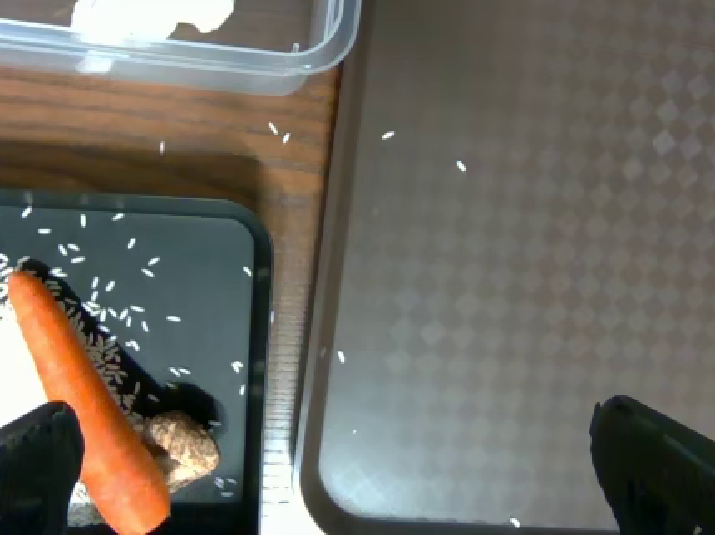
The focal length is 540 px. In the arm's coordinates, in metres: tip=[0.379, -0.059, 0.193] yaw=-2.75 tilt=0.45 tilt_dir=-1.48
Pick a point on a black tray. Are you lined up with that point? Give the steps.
Black tray: pixel (569, 271)
Spot straight below the gripper: (282, 287)
Error right in the picture ≈ 0.165 m
Error up in the picture ≈ 0.010 m
Picture right, in the arm's axes = (cos(yaw), sin(yaw)) = (cos(-2.75), sin(-2.75)) = (-0.924, -0.382)
Picture up, in the arm's axes = (-sin(yaw), cos(yaw)) = (0.382, -0.924)
Move = error right × picture right + error up × picture up = 0.165 × (-0.924, -0.382) + 0.010 × (0.382, -0.924) = (-0.149, -0.072) m
New position = tip + move = (0.379, -0.059) + (-0.149, -0.072) = (0.230, -0.131) m
Distance to move = √((-0.149)² + (-0.072)²) = 0.165 m
Lined up (within 0.02 m)? 0.165 ≥ 0.02, so no
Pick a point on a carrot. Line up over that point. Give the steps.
Carrot: pixel (122, 471)
Spot straight below the gripper: (282, 287)
Error right in the picture ≈ -0.073 m
Error up in the picture ≈ -0.078 m
Picture right, in the arm's axes = (cos(yaw), sin(yaw)) = (cos(-2.75), sin(-2.75)) = (-0.924, -0.382)
Picture up, in the arm's axes = (-sin(yaw), cos(yaw)) = (0.382, -0.924)
Move = error right × picture right + error up × picture up = -0.073 × (-0.924, -0.382) + (-0.078) × (0.382, -0.924) = (0.038, 0.100) m
New position = tip + move = (0.379, -0.059) + (0.038, 0.100) = (0.417, 0.041) m
Distance to move = √(0.038² + 0.100²) = 0.107 m
Lined up before the move (within 0.02 m)? 0.107 ≥ 0.02, so no
